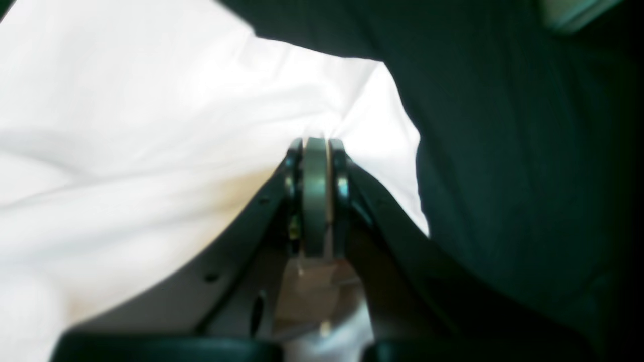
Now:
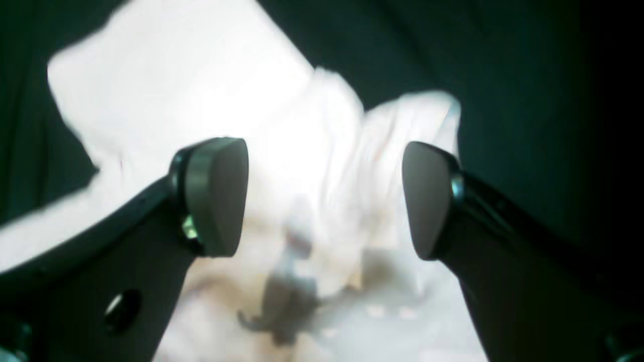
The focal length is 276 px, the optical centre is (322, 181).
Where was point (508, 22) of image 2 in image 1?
[569, 136]
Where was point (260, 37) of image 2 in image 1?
[251, 100]
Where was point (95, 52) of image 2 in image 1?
out of view
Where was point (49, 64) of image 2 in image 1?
out of view
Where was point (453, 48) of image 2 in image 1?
[501, 158]
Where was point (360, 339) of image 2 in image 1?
out of view
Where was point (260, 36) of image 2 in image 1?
[251, 98]
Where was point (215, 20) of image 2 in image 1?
[188, 63]
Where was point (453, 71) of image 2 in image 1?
[498, 188]
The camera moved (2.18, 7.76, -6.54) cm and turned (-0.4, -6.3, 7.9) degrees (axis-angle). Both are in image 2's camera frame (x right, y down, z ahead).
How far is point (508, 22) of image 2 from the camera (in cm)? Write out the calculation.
Same point in image 1: (569, 136)
Lens distortion: small
Corrected for the turn = (569, 136) rotated by (0.4, 6.3, -7.9) degrees = (620, 89)
Disparity in x = 620 - 508 = 112 px
Pixels from centre = 620 - 322 = 298 px
Depth = (focal length × move right - pixels from centre × move ahead) / disparity = (276 × 2.18 - 298 × (-6.54)) / 112 = (601.68 - (-1948.92)) / 112 = 2550.6 / 112 = 22.8 cm
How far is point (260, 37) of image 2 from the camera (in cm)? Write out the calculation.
Same point in image 1: (251, 100)
Lens distortion: small
Corrected for the turn = (251, 100) rotated by (0.4, 6.3, -7.9) degrees = (272, 108)
Disparity in y = 108 - 37 = 71 px
Pixels from centre = 108 - 181 = -73 px
Depth = (focal length × move down - pixels from centre × move ahead) / disparity = (276 × 7.76 - (-73) × (-6.54)) / 71 = (2141.76 - 477.42) / 71 = 1664.34 / 71 = 23.4 cm
